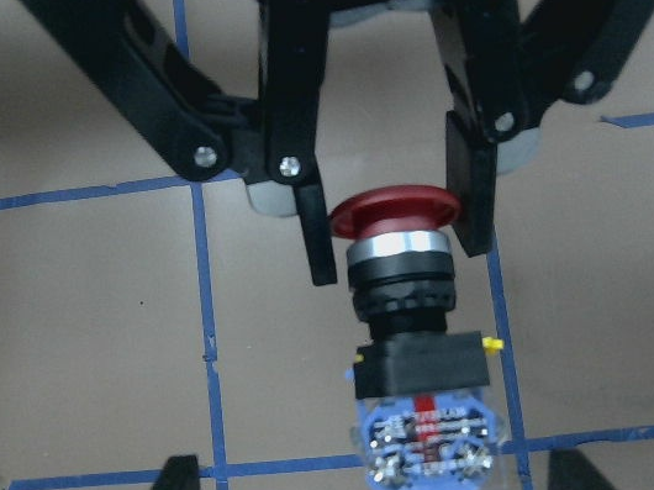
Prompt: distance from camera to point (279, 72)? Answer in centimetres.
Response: 12.4

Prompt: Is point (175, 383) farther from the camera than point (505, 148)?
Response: Yes

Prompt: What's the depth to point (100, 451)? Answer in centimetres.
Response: 47.9

